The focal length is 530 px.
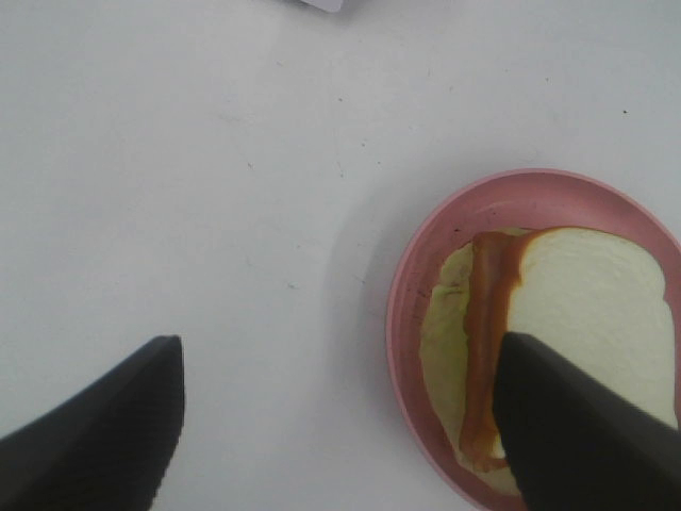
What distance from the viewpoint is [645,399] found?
0.958ft

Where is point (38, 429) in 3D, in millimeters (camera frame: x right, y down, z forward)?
(-44, 29, 79)

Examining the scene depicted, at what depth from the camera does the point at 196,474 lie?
0.973ft

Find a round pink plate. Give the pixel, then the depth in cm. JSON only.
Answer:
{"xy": [400, 309], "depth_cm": 31.9}

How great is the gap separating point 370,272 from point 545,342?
0.359 ft

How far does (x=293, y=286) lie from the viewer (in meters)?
0.329

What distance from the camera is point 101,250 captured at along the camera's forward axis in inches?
12.51

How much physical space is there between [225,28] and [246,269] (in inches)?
6.60

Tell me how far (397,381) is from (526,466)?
19.7cm

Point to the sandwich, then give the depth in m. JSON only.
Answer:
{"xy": [585, 298], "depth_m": 0.301}

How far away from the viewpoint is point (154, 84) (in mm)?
348

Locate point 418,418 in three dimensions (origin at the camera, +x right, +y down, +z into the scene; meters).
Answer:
(0.044, 0.104, 0.303)

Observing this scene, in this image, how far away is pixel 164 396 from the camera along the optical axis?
10.5cm

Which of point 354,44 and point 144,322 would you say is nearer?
point 144,322

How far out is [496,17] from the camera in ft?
1.316

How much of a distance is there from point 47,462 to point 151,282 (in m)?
0.259

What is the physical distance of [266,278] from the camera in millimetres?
328

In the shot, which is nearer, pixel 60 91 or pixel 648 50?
pixel 60 91
